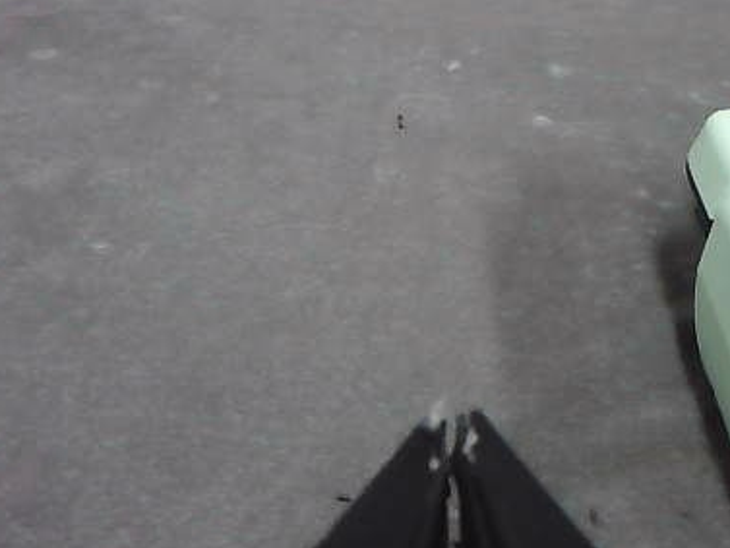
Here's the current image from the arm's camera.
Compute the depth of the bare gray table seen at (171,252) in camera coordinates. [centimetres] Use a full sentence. The bare gray table seen at (171,252) is at a depth of 36.1 centimetres.
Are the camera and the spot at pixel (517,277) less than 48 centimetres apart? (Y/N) Y
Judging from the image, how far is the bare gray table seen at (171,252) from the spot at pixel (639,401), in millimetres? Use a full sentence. The distance from the bare gray table seen at (171,252) to the spot at pixel (639,401) is 190 millimetres.
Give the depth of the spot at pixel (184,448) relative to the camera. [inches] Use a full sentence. In camera coordinates, the spot at pixel (184,448) has a depth of 11.0 inches.
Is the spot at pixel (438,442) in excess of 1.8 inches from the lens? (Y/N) Y
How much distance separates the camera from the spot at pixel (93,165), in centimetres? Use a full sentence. The distance between the lens and the spot at pixel (93,165) is 41.6 centimetres.
